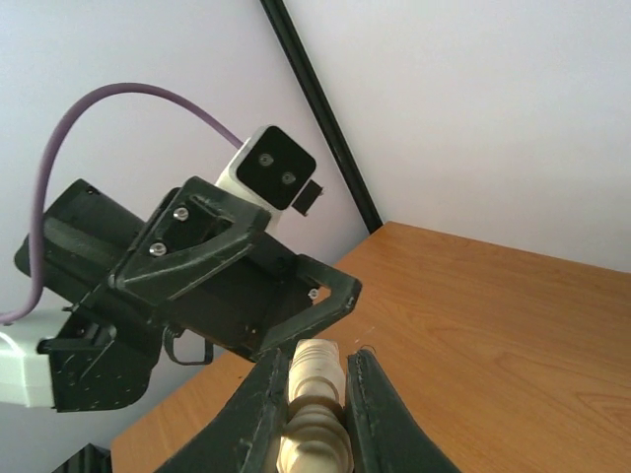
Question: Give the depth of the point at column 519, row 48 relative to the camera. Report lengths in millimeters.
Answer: The point at column 519, row 48 sits about 440 millimeters away.

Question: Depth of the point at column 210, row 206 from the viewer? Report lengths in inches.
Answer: Depth: 7.6 inches.

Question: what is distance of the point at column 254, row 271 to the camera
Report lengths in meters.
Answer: Roughly 0.232 meters from the viewpoint.

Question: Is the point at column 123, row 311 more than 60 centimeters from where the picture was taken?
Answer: no

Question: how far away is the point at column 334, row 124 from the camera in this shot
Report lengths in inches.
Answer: Its depth is about 32.0 inches.

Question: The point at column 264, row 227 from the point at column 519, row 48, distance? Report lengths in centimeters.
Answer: Around 43.7 centimeters, point to point.

